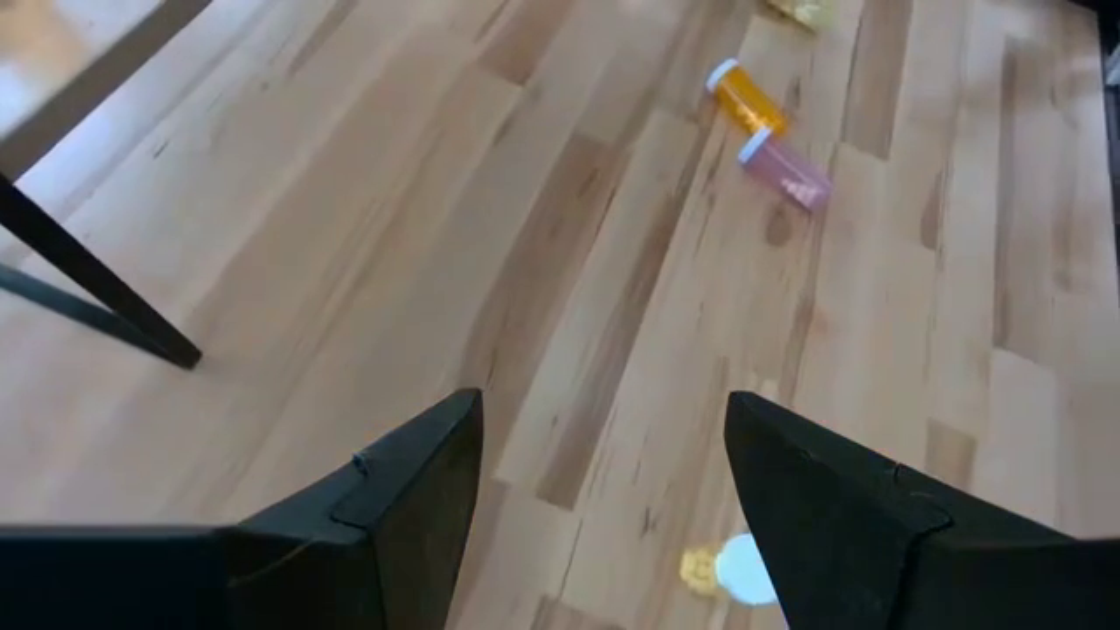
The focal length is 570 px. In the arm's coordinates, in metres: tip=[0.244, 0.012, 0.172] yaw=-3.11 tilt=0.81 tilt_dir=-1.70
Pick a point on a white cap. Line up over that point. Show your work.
White cap: at (728, 63)
Spot straight below the gripper: (525, 522)
Error right in the picture ≈ 0.133 m
Error up in the picture ≈ 0.307 m
Picture right, in the arm's axes = (cos(yaw), sin(yaw)) = (cos(-3.11), sin(-3.11)) = (-1.000, -0.032)
Picture up, in the arm's axes = (-sin(yaw), cos(yaw)) = (0.032, -1.000)
Move = error right · picture right + error up · picture up = 0.133 · (-1.000, -0.032) + 0.307 · (0.032, -1.000) = (-0.123, -0.311) m
Target = tip + move = (0.244, 0.012) + (-0.123, -0.311) = (0.121, -0.299) m
Length of the move = √((-0.123)² + (-0.311)²) = 0.334 m
Lined up before moving (within 0.02 m)? 0.334 ≥ 0.02, so no
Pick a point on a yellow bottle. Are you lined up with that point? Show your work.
Yellow bottle: at (744, 102)
Spot straight below the gripper: (525, 522)
Error right in the picture ≈ 0.145 m
Error up in the picture ≈ 0.282 m
Picture right, in the arm's axes = (cos(yaw), sin(yaw)) = (cos(-3.11), sin(-3.11)) = (-1.000, -0.032)
Picture up, in the arm's axes = (-sin(yaw), cos(yaw)) = (0.032, -1.000)
Move = error right · picture right + error up · picture up = 0.145 · (-1.000, -0.032) + 0.282 · (0.032, -1.000) = (-0.136, -0.287) m
Target = tip + move = (0.244, 0.012) + (-0.136, -0.287) = (0.108, -0.275) m
Length of the move = √((-0.136)² + (-0.287)²) = 0.318 m
Lined up (within 0.02 m)? 0.318 ≥ 0.02, so no
